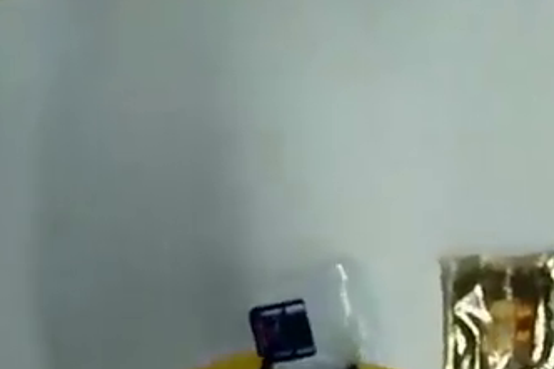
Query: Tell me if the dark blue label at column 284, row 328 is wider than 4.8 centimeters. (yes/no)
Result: No.
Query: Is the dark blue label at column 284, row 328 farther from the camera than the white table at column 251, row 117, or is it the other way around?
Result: The white table.
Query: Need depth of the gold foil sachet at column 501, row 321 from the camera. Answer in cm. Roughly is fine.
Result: Roughly 13 centimeters.
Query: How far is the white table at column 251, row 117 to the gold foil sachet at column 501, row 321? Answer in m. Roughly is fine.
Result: Roughly 0.14 meters.
